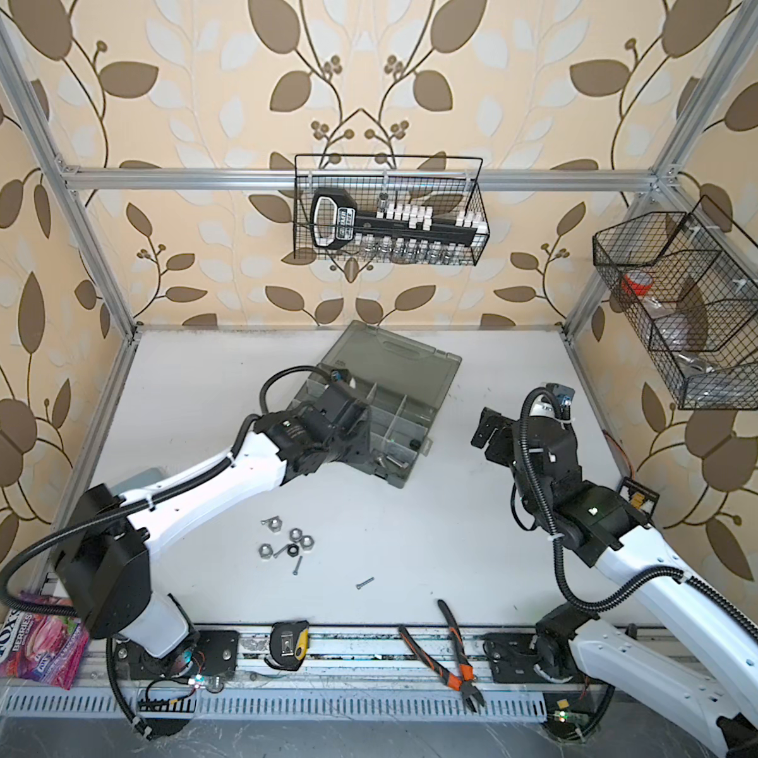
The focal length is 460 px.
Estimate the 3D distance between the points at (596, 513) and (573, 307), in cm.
82.6
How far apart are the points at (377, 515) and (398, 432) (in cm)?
18.9
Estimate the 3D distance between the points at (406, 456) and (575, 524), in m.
0.442
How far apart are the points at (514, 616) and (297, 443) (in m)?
0.548
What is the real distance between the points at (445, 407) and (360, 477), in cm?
27.2
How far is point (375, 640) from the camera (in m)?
0.775
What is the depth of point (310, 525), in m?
0.895
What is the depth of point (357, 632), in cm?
77.8
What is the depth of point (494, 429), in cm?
70.0
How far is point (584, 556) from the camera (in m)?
0.538
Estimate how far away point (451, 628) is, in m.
0.773
